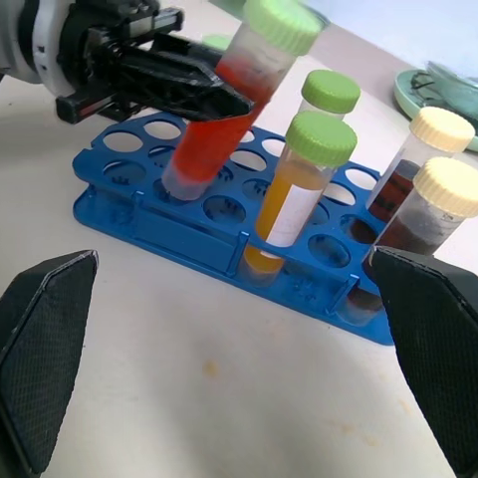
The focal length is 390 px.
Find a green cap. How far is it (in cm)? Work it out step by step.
Location: (318, 136)
Edges: (290, 123), (351, 154)
Size in pixels = √((351 − 290)² + (154 − 123)²) = 68 px
Physical size ≈ 3.3 cm
Distance = focal length × physical size ÷ size in pixels = 390 × 3.3 ÷ 68 = 18.9 cm
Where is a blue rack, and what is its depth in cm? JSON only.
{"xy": [205, 233], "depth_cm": 24.9}
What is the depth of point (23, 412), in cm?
6.2
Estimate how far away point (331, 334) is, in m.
0.255
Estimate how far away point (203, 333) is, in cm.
23.8
